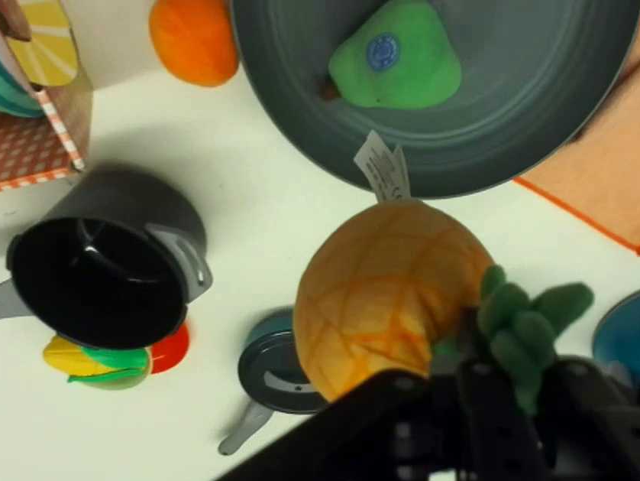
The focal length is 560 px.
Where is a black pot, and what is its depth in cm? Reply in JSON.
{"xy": [106, 262], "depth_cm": 45.7}
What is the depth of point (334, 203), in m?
0.45
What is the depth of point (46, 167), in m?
0.32
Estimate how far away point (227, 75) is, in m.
0.36
